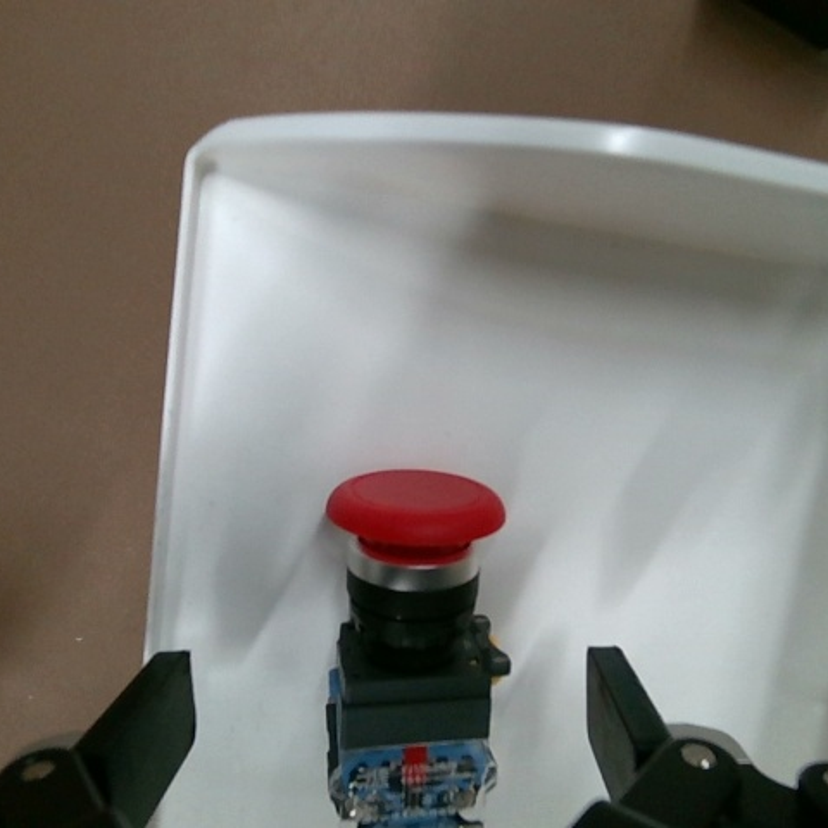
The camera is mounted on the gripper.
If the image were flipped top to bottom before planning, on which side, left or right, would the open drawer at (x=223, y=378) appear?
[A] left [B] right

A

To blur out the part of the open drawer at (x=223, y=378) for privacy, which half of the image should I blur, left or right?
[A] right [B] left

B

